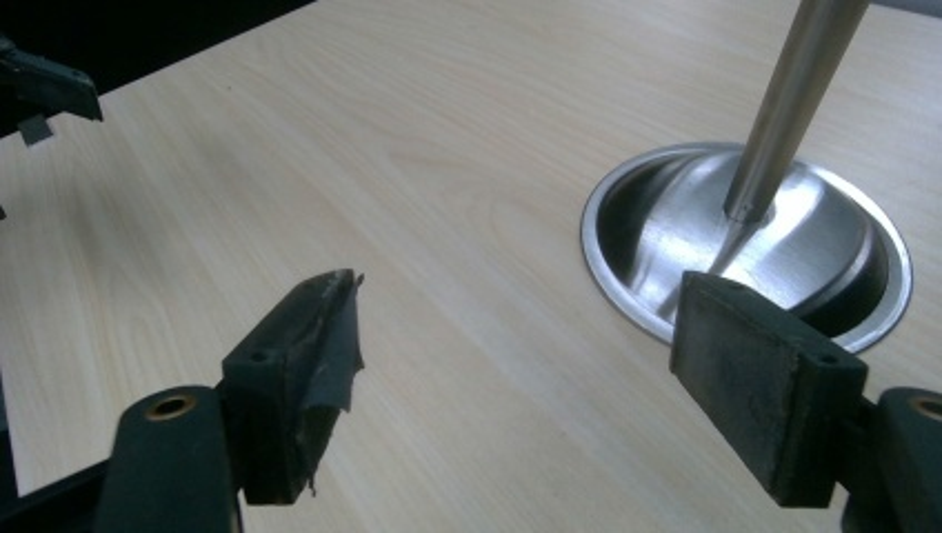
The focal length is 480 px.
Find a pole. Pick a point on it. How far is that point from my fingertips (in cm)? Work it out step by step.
Where the fingertips would meet: pixel (508, 294), depth: about 11.2 cm
Pole: pixel (792, 101), depth: about 17.1 cm
Forward = object depth - fingertip depth = 17.1 - 11.2 = 5.9 cm
Right of the fingertips: about 10.6 cm
Down from the fingertips: about -6.5 cm
Total distance = sqrt(forward^2 + right^2 + down^2) = sqrt(5.9^2 + 10.6^2 + (-6.5)^2) = 13.8 cm
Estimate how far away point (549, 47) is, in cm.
38.0
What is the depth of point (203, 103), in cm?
39.9
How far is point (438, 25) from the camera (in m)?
0.427
